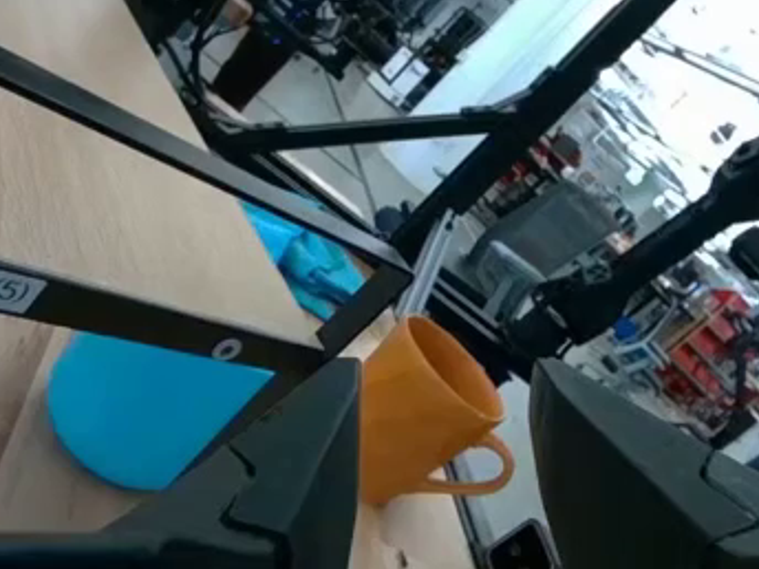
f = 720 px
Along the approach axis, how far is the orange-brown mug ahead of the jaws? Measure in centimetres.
roughly 27.5 cm

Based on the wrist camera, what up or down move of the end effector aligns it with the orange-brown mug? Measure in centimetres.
16.0 cm down

